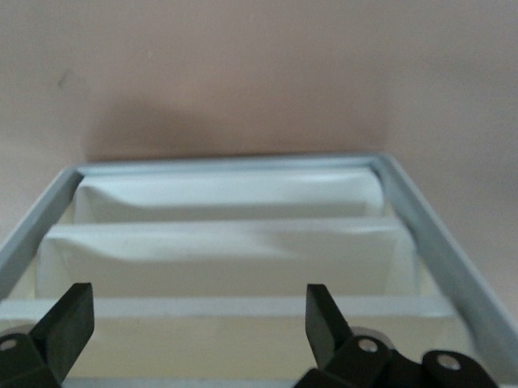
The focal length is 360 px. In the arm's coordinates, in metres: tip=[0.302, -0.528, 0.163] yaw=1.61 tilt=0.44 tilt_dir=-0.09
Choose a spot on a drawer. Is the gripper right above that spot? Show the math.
Drawer: at (219, 309)
Going straight down, the gripper lands at: (221, 140)
Gap right in the picture ≈ 0.008 m
Gap up in the picture ≈ -0.018 m
Picture right, in the arm's axes = (cos(yaw), sin(yaw)) = (cos(1.61), sin(1.61)) = (-0.039, 0.999)
Picture up, in the arm's axes = (-sin(yaw), cos(yaw)) = (-0.999, -0.039)
Move = gap right × picture right + gap up × picture up = 0.008 × (-0.039, 0.999) + (-0.018) × (-0.999, -0.039) = (0.018, 0.009) m
New position = tip + move = (0.302, -0.528) + (0.018, 0.009) = (0.320, -0.519) m
Length of the move = √(0.018² + 0.009²) = 0.02012 m
Lined up (within 0.02 m)? 0.02012 ≥ 0.02, so no
